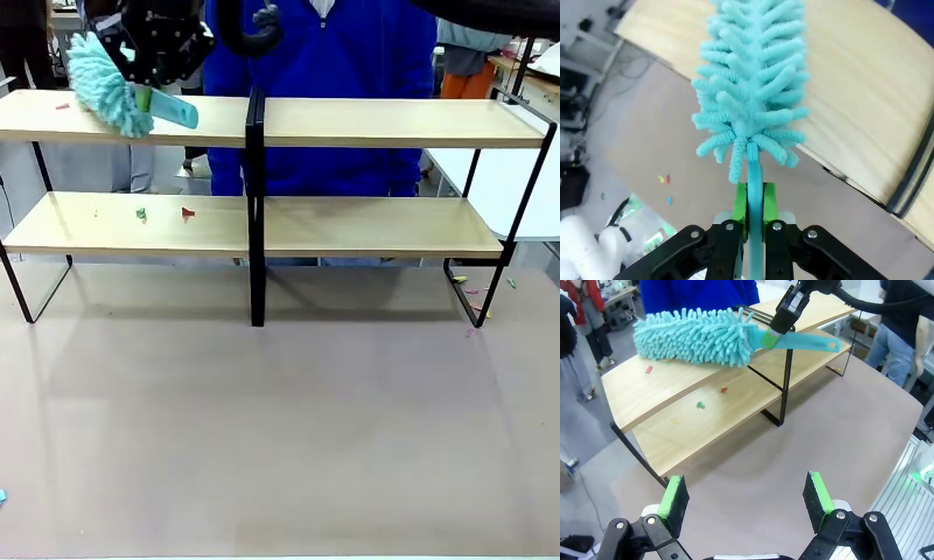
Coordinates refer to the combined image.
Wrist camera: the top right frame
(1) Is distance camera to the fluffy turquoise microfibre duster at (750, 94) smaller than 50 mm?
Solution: no
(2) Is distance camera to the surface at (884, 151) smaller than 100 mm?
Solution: no
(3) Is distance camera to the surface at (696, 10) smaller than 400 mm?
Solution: yes
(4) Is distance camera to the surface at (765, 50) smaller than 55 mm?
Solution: no
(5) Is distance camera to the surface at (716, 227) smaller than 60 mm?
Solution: no
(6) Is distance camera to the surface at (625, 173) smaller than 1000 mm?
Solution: yes
